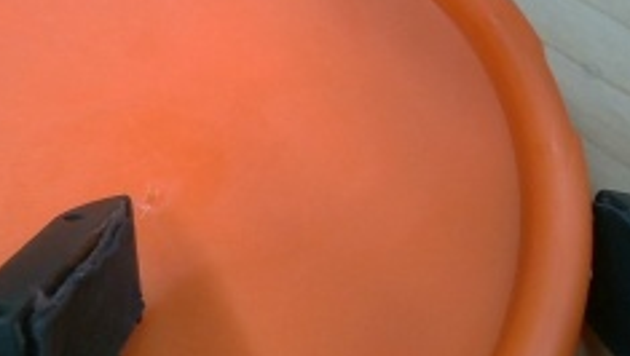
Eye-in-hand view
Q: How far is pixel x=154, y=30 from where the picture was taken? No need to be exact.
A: Roughly 0.12 m from the viewpoint.
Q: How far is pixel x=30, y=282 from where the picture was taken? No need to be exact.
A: Roughly 0.06 m from the viewpoint.
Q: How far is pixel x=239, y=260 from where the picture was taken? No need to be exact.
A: Roughly 0.09 m from the viewpoint.
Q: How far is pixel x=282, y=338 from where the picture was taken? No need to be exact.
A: Roughly 0.09 m from the viewpoint.
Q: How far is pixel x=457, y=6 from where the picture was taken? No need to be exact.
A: Roughly 0.10 m from the viewpoint.
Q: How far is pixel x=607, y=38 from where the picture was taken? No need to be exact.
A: Roughly 0.13 m from the viewpoint.
